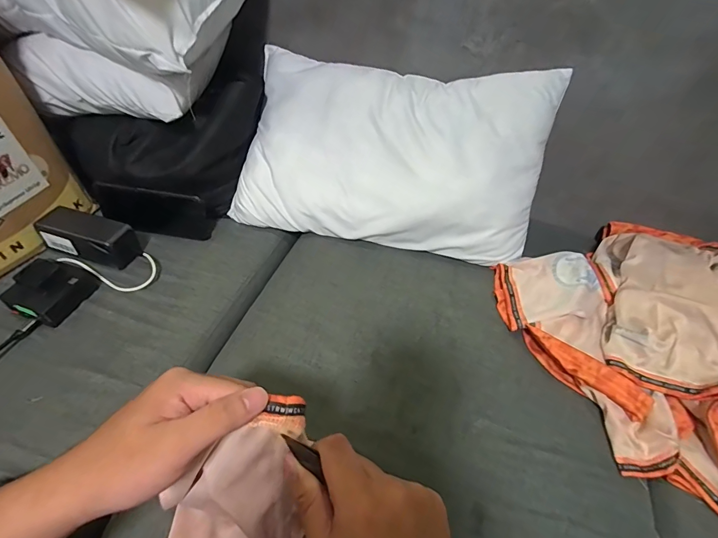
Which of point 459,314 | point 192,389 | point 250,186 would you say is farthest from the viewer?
point 250,186

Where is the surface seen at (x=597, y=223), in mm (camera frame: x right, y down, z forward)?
(449, -87, 713)

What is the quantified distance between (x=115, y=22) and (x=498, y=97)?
0.52 metres

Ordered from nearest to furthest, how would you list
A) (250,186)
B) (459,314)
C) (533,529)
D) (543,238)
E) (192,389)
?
(192,389) → (533,529) → (459,314) → (250,186) → (543,238)

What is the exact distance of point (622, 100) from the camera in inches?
23.53

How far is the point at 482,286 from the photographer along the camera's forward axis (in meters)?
0.60

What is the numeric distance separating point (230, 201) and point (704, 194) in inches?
32.15

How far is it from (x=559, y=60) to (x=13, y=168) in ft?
2.63

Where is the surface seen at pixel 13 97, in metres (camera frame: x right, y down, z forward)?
(-0.455, -0.226, 0.498)

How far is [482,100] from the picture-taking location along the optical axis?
22.69 inches

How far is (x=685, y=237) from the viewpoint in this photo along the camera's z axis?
2.215ft

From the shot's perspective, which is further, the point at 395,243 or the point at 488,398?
the point at 395,243

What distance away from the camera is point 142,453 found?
21.6 cm

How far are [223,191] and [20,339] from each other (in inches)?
13.09

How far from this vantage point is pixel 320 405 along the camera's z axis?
1.426ft

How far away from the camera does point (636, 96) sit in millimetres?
589

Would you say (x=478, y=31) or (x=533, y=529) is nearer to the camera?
(x=533, y=529)

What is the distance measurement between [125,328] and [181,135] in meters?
0.30

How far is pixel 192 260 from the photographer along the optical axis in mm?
586

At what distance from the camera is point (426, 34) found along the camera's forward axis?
61.0 cm

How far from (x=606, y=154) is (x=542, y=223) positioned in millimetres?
150

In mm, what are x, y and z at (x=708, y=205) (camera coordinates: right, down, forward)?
(606, -110, 656)

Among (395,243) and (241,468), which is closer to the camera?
(241,468)
